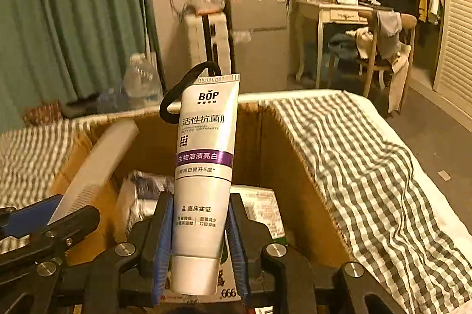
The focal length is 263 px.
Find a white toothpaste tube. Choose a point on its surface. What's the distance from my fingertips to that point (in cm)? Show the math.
Where the fingertips would meet: pixel (201, 204), depth ≈ 12.9 cm
White toothpaste tube: pixel (204, 171), depth ≈ 11.2 cm
Ahead = object depth - fingertip depth = 11.2 - 12.9 = -1.7 cm
Right of the fingertips ≈ 0.1 cm
Down from the fingertips ≈ -2.0 cm
Distance = sqrt(ahead^2 + right^2 + down^2) = sqrt((-1.7)^2 + 0.1^2 + (-2.0)^2) = 2.6 cm
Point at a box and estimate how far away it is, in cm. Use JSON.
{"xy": [280, 153], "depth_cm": 25.7}
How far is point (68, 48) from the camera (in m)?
1.901
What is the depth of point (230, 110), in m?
0.124
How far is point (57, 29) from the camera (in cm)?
179.3
